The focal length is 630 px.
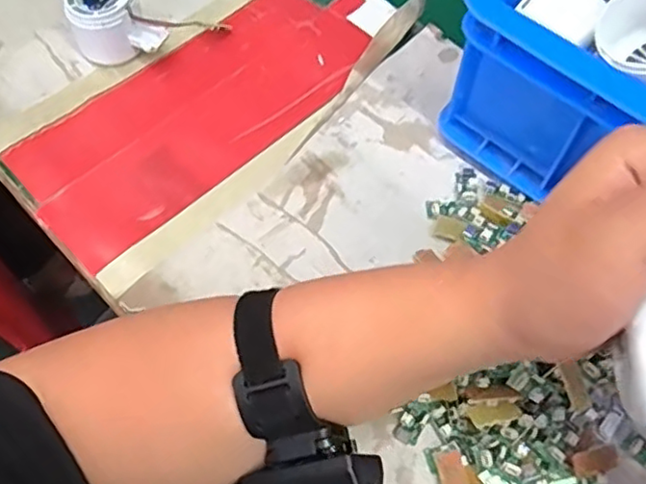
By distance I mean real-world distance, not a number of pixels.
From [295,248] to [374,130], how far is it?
0.395 ft

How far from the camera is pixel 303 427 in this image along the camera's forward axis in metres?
0.306

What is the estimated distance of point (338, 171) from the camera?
0.477m

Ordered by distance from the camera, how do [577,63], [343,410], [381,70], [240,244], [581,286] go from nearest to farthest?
[581,286]
[343,410]
[577,63]
[240,244]
[381,70]

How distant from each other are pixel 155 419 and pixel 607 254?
0.754ft

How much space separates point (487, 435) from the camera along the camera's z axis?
36.7 cm

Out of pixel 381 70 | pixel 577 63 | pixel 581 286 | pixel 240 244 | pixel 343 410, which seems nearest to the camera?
pixel 581 286

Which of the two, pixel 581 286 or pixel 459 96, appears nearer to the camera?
pixel 581 286

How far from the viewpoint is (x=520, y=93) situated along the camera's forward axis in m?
0.438

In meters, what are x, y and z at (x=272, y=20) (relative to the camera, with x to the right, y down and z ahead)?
(-0.046, -0.189, 0.554)

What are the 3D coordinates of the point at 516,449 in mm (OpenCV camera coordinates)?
(107, 118, 363)

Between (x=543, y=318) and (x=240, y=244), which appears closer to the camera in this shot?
(x=543, y=318)

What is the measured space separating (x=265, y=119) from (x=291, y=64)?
60 millimetres

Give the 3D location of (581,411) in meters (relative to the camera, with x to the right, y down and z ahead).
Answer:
(0.148, 0.100, 0.380)

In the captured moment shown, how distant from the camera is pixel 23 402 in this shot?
0.314 meters

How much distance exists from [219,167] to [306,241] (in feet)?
0.298

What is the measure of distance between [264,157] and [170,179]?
73mm

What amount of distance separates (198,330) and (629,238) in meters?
0.204

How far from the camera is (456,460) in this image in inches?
14.35

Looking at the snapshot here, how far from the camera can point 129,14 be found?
501 mm

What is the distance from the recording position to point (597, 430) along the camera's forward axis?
0.380 m

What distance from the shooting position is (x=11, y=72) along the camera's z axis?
524 millimetres

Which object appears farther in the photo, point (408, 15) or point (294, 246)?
point (408, 15)
